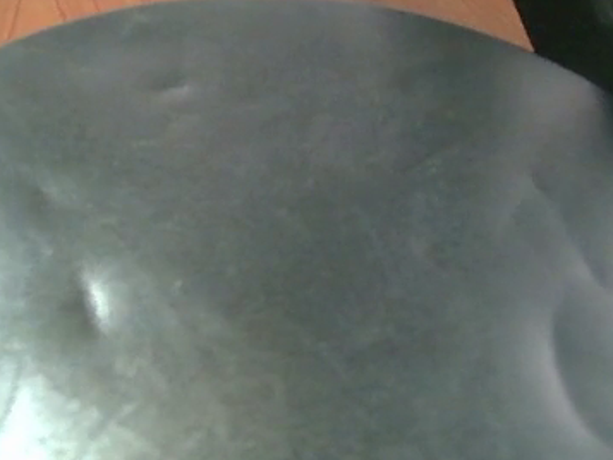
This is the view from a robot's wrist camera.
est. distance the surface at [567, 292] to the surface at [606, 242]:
0.6 cm
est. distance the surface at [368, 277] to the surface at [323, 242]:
0.4 cm
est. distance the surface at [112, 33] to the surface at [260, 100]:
1.7 cm
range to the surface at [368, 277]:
4.8 cm
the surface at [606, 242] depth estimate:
5.2 cm
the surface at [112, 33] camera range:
6.4 cm
